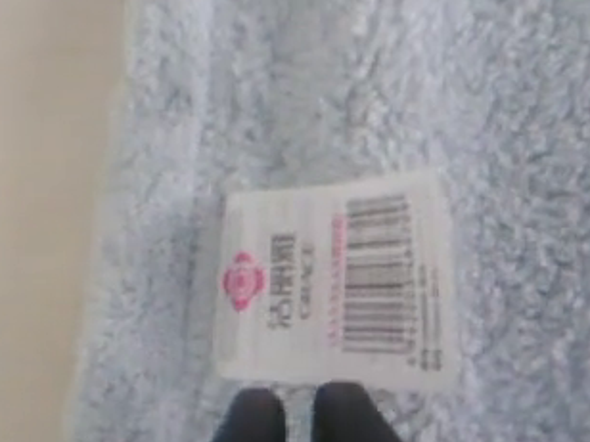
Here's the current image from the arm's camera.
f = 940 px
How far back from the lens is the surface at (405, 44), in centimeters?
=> I'd say 14.7 centimeters.
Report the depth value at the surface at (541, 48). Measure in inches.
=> 5.7 inches from the camera.
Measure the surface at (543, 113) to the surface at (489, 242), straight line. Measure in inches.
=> That's roughly 0.8 inches.
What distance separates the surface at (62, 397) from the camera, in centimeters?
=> Estimated at 15.8 centimeters.
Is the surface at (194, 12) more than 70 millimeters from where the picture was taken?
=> yes
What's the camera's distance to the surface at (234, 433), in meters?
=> Looks like 0.099 meters.
